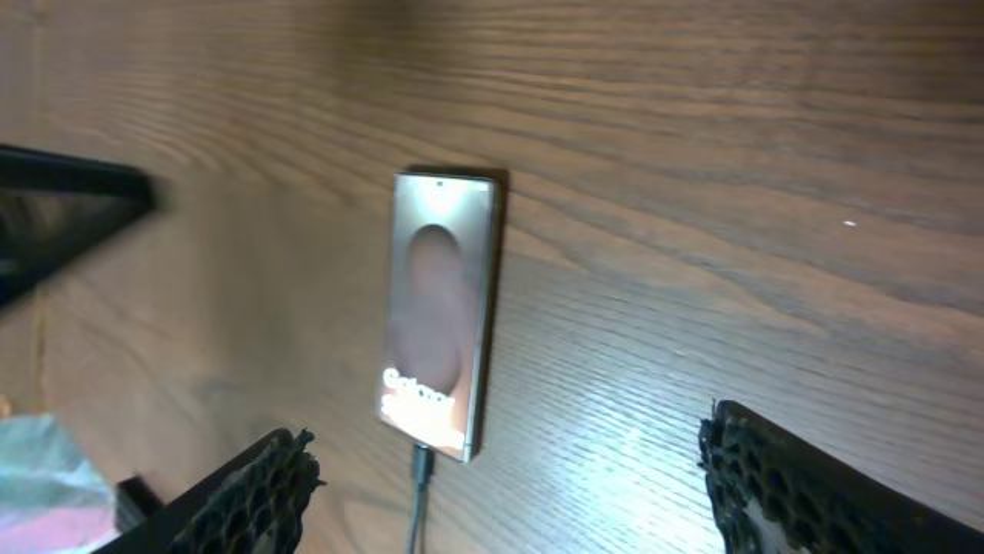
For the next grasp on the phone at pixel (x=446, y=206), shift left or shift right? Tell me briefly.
To bring the tool in line with the phone at pixel (x=446, y=206), nudge it left.
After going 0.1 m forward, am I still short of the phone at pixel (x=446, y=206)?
Yes.
